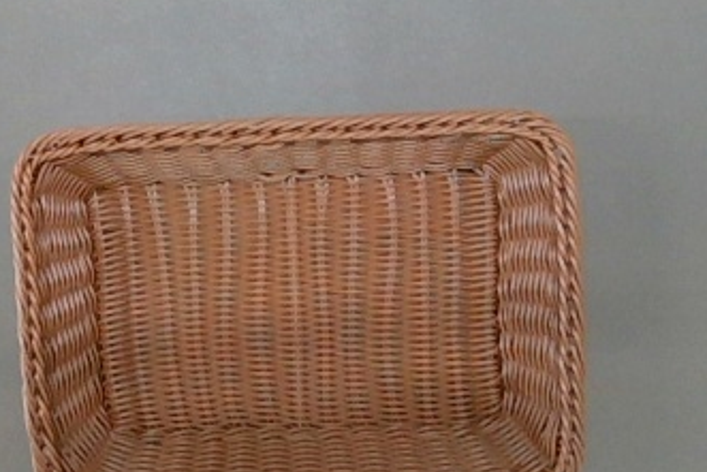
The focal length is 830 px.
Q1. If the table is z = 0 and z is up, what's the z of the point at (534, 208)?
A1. Its height is 0.040 m.

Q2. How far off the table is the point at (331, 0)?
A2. Its height is 0.000 m.

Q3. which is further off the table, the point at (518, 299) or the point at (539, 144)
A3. The point at (539, 144) is higher.

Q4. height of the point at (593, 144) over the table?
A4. Its height is 0.000 m.

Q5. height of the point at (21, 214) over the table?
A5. It's 0.065 m up.

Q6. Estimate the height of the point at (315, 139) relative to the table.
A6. Its height is 0.060 m.

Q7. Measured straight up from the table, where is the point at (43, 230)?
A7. Its height is 0.051 m.

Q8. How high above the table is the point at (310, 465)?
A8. It's 0.038 m up.

